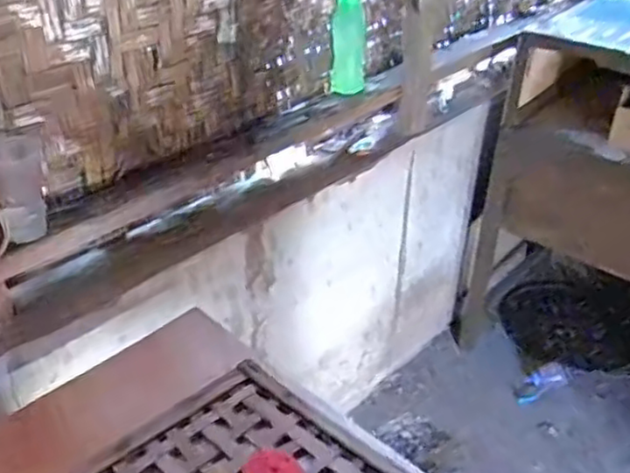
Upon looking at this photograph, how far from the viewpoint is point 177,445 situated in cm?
82.3

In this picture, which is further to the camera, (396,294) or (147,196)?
(396,294)

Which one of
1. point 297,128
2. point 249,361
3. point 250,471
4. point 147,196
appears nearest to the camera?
point 250,471

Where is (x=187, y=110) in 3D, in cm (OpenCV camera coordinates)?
(-21.5, -21.1, 111.2)

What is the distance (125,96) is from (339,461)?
600mm

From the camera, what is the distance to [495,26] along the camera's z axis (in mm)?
1786

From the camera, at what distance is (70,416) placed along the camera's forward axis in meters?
0.912

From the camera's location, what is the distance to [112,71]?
38.25 inches

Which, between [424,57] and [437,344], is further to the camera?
[437,344]

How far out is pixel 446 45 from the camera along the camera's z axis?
1628 millimetres

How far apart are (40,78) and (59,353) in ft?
1.287

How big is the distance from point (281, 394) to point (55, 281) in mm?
382

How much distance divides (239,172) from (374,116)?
40.4 centimetres

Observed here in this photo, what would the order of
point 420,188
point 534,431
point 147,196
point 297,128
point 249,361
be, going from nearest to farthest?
point 249,361 < point 147,196 < point 297,128 < point 420,188 < point 534,431

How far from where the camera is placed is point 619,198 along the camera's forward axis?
150.6cm

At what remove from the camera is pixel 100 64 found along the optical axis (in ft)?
3.114

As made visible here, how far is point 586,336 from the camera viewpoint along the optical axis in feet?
6.551

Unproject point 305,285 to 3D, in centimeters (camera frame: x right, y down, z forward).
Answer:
(-2.2, 9.6, 138.6)

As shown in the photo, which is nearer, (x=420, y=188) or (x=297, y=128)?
(x=297, y=128)

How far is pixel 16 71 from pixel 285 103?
0.565m

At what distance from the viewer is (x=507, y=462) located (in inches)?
63.45

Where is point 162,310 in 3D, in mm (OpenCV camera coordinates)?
(-244, 117, 1070)

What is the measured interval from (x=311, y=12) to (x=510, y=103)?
578 mm
